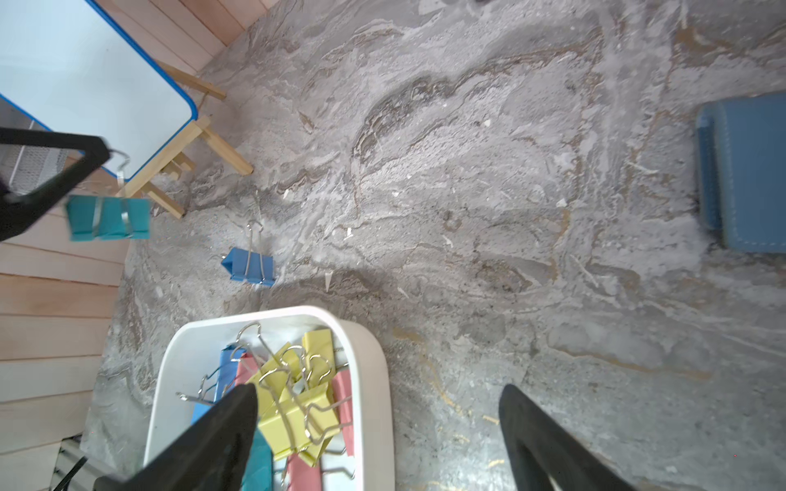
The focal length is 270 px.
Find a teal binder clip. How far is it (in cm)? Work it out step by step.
Pixel: (108, 219)
Edge pixels: (108, 197), (108, 239)
Span in the image = 239 - 197 = 42 px
Real span ≈ 3.2 cm
Depth = focal length · real span / span in the image = 270 · 3.2 / 42 = 20.6 cm
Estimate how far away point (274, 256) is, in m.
0.334
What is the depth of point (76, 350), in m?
0.561
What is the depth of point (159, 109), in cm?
33.6
